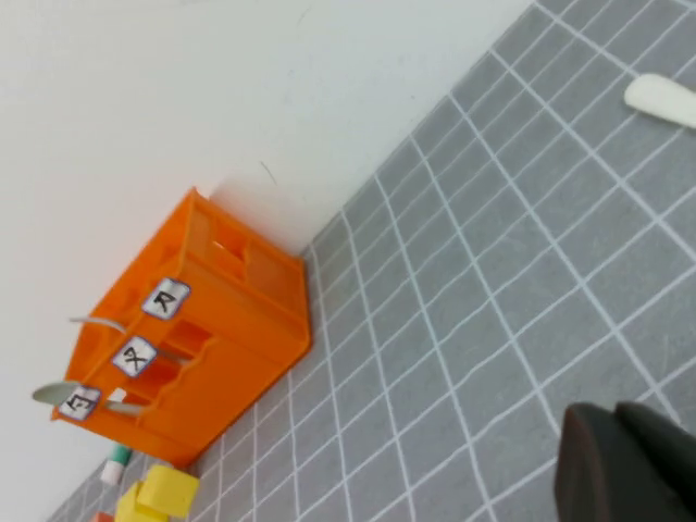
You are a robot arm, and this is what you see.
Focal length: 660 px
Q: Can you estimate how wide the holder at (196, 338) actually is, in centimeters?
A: 21.7
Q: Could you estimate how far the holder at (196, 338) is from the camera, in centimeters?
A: 52.1
